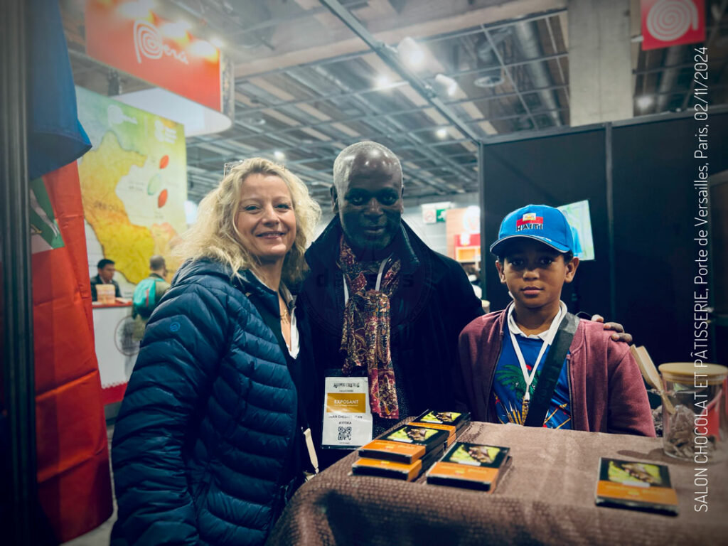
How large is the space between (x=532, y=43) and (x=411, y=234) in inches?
234

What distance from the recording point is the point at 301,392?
159 cm

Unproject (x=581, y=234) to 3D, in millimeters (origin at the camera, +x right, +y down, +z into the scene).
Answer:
(1327, -232, 2971)

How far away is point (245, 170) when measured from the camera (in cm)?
165

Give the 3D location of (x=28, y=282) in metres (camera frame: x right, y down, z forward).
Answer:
(-0.69, 0.02, 1.00)

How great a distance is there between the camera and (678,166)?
9.10 ft

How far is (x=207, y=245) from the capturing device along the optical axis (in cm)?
155

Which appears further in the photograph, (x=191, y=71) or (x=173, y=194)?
(x=173, y=194)

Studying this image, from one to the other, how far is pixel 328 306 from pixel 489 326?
61 cm

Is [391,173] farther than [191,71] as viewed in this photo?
No

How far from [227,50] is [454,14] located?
3.02m

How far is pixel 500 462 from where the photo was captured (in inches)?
34.4

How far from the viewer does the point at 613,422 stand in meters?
1.41

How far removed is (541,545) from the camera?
0.73 meters

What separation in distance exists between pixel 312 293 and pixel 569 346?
3.11 ft

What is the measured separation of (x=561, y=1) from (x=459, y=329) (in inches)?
201

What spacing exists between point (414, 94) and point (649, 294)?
22.4 ft

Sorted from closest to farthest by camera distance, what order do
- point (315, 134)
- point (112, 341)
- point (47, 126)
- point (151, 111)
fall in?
point (47, 126) → point (112, 341) → point (151, 111) → point (315, 134)

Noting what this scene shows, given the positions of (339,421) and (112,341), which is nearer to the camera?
(339,421)

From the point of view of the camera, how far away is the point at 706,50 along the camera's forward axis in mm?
4898

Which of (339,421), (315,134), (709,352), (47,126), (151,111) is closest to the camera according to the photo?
(47,126)

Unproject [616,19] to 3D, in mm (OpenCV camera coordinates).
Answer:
(2712, -2719, 5234)

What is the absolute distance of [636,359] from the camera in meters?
1.09
